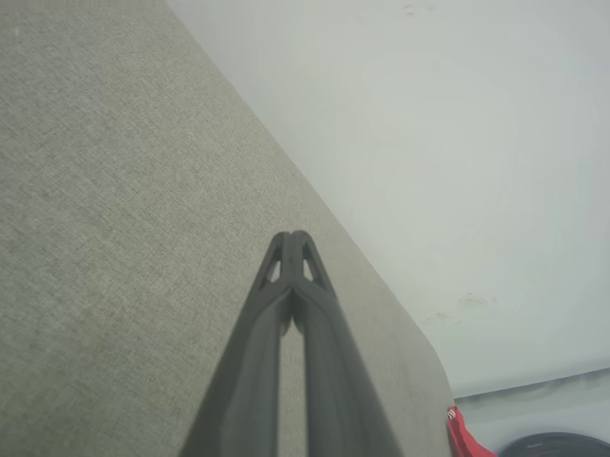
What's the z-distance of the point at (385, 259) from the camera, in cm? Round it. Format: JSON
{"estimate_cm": 80}
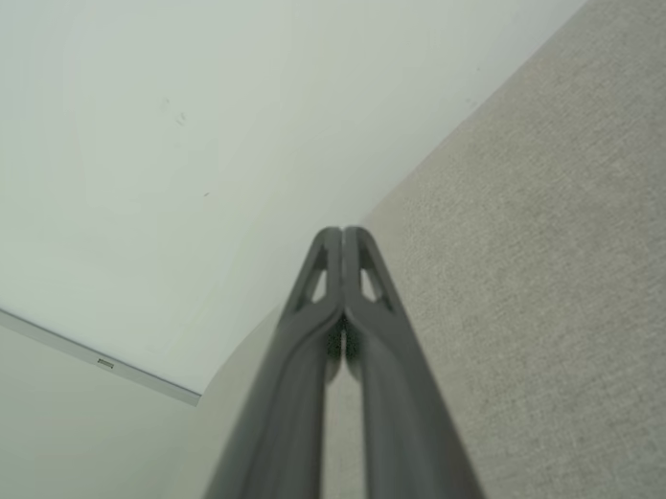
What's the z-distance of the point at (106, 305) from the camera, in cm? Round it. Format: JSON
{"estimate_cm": 98}
